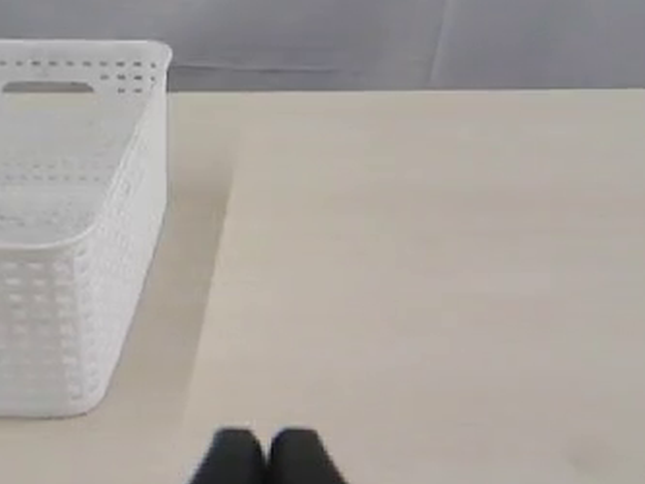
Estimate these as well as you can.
Find which of the spot at pixel (599, 22) and the spot at pixel (487, 268) lies farther from the camera. the spot at pixel (599, 22)
The spot at pixel (316, 455) is how far from the camera? 4.2 inches
Which object has the greater depth, the spot at pixel (500, 332) or the spot at pixel (552, 55)? the spot at pixel (552, 55)
Checking: how far is the spot at pixel (215, 213) from my camera right now? 21.1 inches
Using depth, how far is the spot at pixel (500, 332) from the spot at pixel (487, 268)? 2.1 inches
Depth reading at the spot at pixel (616, 457)? 14.9 inches
Please estimate how far the spot at pixel (215, 213) lies from the spot at pixel (599, 22). 25.4 inches
